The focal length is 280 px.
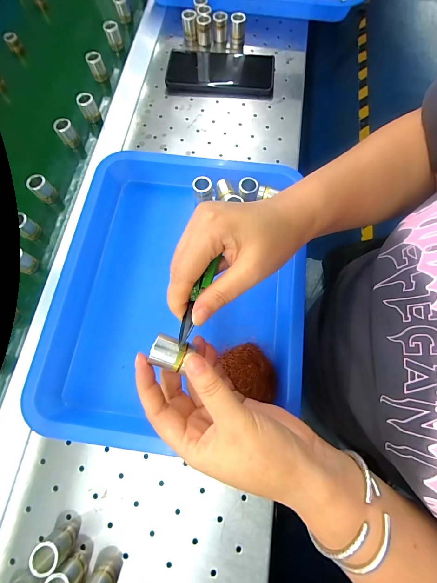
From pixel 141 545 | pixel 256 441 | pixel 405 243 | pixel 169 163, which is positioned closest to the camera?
pixel 256 441

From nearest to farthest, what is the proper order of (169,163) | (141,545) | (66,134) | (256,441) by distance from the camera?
(256,441) → (141,545) → (169,163) → (66,134)

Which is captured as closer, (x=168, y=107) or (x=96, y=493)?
(x=96, y=493)

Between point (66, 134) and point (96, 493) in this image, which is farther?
point (66, 134)

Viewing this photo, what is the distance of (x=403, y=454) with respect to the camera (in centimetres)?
18.7

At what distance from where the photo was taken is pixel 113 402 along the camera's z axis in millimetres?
283

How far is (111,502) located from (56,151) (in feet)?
1.459

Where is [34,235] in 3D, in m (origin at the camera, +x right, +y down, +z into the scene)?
(-0.235, -0.071, 0.354)

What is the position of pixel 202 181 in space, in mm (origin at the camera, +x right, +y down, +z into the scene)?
(-19, -133, 334)

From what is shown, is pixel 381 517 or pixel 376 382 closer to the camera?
pixel 381 517

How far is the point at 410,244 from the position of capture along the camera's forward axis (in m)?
0.211

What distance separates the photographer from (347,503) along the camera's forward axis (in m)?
0.172

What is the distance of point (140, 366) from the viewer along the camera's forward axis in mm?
191

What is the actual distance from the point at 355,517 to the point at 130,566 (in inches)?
8.10

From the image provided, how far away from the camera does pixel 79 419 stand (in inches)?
10.37

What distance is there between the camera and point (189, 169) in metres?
0.347

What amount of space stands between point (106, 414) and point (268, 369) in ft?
0.548

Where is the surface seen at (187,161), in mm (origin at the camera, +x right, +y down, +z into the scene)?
(-39, -162, 345)

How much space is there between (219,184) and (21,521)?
396 mm

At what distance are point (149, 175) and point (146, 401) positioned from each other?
285 millimetres

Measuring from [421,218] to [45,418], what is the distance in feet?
1.172

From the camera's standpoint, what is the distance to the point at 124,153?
1.136ft

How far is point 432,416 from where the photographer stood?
17.4 centimetres
